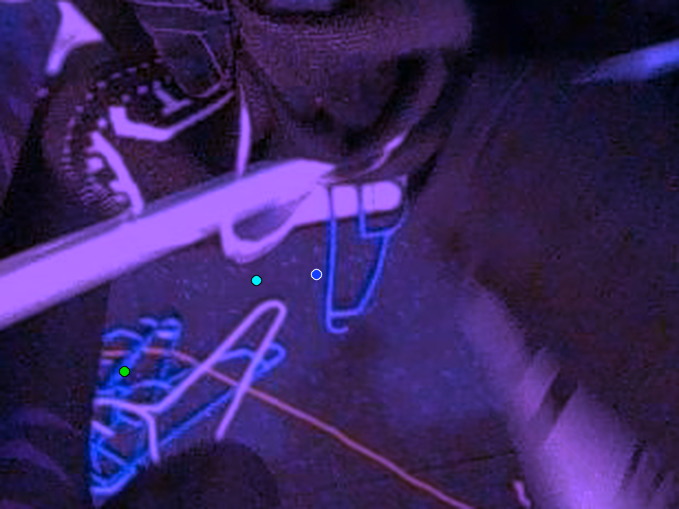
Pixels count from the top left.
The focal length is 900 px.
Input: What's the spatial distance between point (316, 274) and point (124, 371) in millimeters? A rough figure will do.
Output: 219 mm.
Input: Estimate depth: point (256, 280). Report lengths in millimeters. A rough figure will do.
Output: 902 mm.
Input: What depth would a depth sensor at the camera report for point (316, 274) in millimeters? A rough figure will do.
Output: 915 mm.
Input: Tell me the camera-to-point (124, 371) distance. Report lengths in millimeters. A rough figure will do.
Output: 922 mm.
